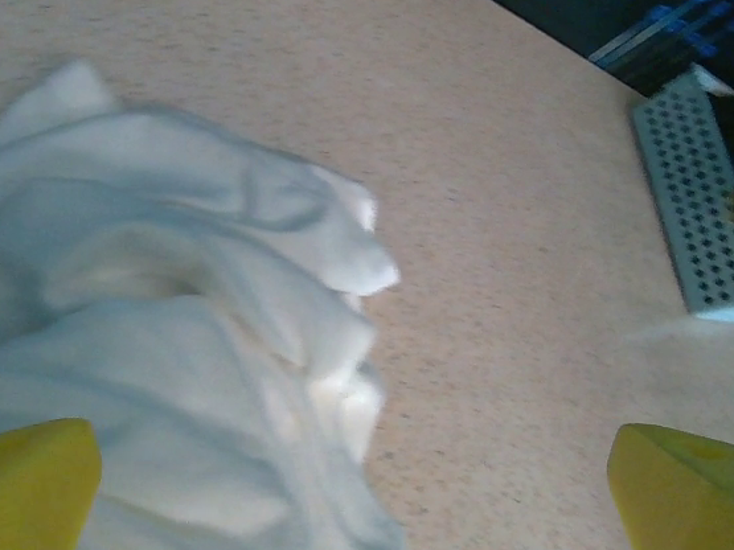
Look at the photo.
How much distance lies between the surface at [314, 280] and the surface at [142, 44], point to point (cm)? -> 17.8 centimeters.
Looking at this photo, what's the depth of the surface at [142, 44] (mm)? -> 282 millimeters.
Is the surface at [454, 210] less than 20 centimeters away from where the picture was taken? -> No.
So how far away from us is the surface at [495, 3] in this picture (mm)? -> 543 millimeters.
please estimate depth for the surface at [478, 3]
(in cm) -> 51.9 centimeters.
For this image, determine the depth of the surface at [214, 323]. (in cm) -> 18.5 centimeters.
